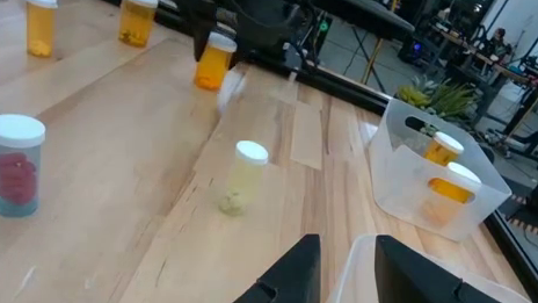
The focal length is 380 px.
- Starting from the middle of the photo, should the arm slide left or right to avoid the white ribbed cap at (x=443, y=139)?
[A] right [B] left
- B
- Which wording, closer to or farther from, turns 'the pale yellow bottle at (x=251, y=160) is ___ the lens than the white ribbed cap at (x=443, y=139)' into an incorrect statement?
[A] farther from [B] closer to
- A
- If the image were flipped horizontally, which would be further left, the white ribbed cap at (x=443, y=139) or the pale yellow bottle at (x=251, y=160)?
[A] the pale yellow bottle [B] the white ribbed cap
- B
